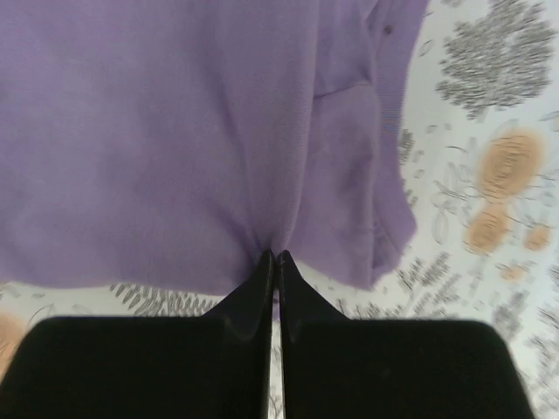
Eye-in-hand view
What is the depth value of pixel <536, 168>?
198 mm.
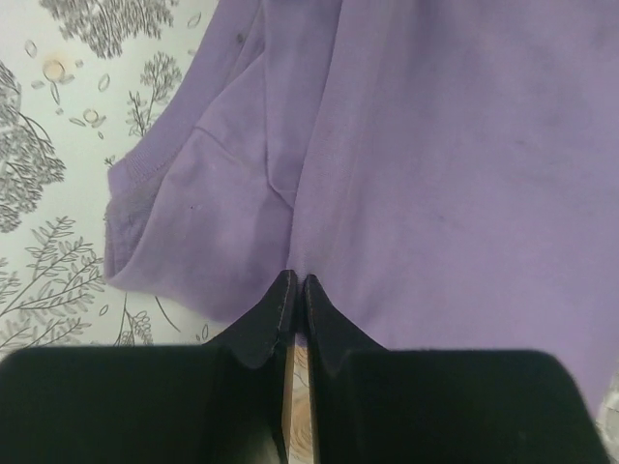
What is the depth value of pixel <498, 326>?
212 mm.
